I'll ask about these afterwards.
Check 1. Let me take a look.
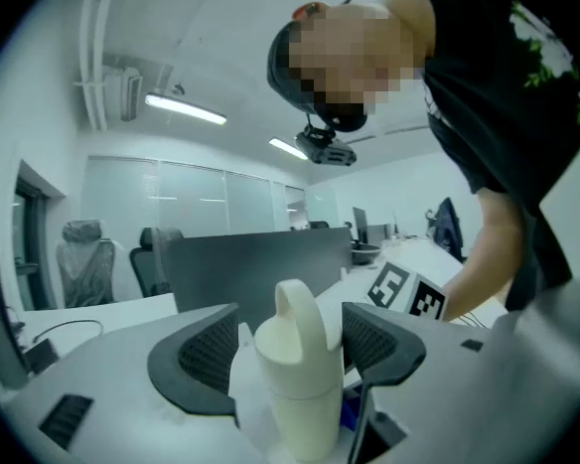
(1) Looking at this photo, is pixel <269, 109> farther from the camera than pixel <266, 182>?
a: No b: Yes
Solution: a
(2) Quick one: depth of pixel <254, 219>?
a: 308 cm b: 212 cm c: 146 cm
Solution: a
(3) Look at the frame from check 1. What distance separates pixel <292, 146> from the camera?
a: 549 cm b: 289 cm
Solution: b
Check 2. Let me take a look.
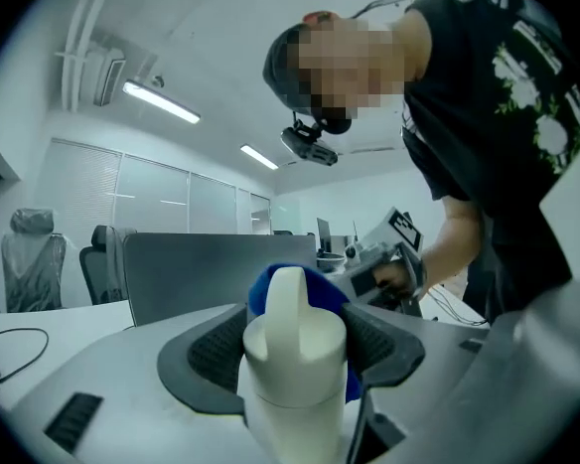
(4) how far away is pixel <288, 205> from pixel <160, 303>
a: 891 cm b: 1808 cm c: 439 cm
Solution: c
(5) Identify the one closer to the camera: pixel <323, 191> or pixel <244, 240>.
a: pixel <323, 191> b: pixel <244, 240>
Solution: b
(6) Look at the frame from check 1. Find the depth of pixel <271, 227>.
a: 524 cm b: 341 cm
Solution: b
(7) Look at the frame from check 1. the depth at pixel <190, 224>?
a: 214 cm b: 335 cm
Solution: a
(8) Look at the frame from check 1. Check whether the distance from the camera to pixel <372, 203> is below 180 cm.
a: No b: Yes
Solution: a
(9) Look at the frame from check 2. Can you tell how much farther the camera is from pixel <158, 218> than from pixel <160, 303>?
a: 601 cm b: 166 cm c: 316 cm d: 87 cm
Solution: b
